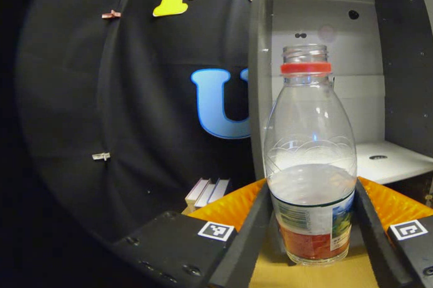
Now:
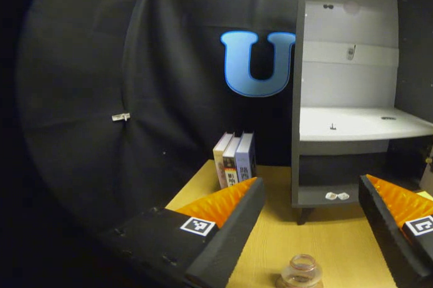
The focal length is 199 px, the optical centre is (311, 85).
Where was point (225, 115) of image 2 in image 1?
[202, 159]
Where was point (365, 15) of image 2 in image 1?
[342, 41]
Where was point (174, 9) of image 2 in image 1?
[144, 44]
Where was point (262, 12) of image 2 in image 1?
[233, 46]
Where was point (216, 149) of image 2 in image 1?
[189, 197]
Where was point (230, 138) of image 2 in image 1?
[205, 184]
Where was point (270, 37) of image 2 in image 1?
[242, 74]
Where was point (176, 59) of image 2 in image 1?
[149, 99]
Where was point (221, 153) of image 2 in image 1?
[193, 202]
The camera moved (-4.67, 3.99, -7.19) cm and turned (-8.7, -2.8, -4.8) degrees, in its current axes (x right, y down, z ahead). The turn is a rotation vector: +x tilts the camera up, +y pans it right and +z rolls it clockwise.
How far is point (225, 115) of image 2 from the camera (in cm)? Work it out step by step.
In image 1: (202, 159)
Lens distortion: too large to triangulate
Depth by eye ≈ 78.7 cm
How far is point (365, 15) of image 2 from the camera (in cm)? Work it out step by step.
In image 1: (342, 41)
Lens distortion: too large to triangulate
Depth by eye ≈ 63.8 cm
